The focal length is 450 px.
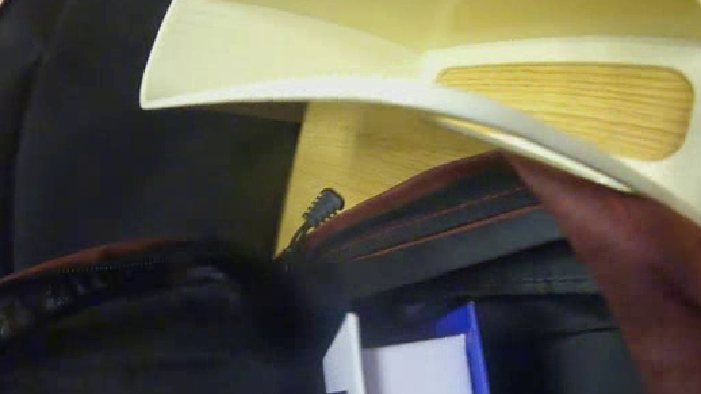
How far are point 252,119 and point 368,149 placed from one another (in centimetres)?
19.6

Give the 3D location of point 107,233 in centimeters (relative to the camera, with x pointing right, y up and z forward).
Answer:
(-27.4, -2.9, 43.7)

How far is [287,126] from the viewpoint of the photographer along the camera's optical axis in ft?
1.747

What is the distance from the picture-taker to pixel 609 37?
172 millimetres

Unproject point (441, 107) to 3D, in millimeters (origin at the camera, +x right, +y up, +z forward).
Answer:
(14, 17, 68)

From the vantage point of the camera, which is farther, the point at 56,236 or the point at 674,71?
the point at 56,236

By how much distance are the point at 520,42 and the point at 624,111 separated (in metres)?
0.085

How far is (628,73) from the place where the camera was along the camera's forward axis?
0.163m

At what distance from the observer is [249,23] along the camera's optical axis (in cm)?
24.3

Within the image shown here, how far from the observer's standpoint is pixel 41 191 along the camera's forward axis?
0.370 metres

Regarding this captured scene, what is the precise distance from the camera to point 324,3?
0.244m

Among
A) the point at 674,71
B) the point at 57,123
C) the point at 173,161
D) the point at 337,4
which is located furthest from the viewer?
the point at 173,161

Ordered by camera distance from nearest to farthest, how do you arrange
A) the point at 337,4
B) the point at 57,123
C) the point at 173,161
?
the point at 337,4, the point at 57,123, the point at 173,161

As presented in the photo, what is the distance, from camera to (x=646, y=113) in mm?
154

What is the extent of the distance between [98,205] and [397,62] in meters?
0.346

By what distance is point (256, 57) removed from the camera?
0.248 meters

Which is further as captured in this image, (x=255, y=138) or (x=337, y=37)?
(x=255, y=138)

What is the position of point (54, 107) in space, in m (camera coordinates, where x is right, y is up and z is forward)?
(-0.287, 0.123, 0.349)

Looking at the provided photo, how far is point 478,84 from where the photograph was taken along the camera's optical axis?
0.809ft

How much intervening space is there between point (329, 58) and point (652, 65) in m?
0.185

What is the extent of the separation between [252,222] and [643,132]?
451mm

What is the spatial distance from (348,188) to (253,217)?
187mm

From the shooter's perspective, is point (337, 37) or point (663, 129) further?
point (337, 37)
